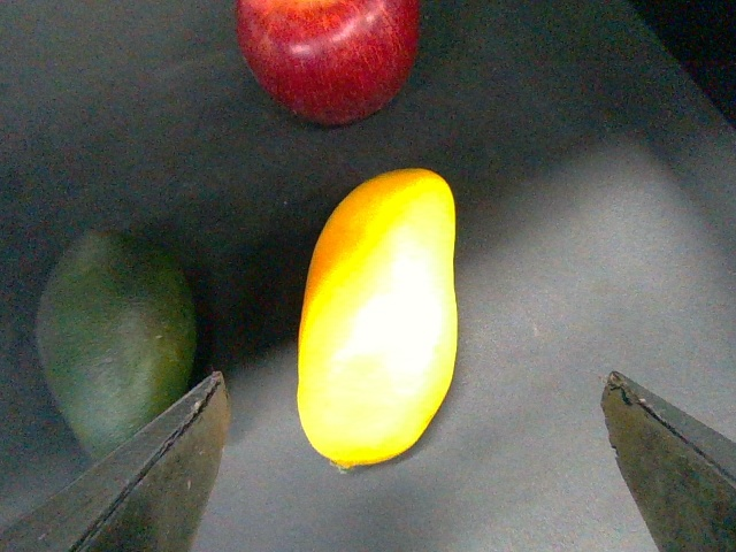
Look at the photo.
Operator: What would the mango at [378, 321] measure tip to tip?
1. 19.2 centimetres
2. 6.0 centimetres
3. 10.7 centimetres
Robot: 3
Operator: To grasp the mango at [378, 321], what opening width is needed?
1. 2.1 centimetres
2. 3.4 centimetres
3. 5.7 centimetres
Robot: 3
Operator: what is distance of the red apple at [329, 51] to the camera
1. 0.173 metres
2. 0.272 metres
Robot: 1
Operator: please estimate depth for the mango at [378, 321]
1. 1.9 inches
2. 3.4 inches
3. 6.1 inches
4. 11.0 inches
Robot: 3
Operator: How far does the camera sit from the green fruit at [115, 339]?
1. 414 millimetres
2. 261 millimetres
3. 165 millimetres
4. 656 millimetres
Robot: 3
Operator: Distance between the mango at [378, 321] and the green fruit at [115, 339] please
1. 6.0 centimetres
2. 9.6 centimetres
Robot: 2
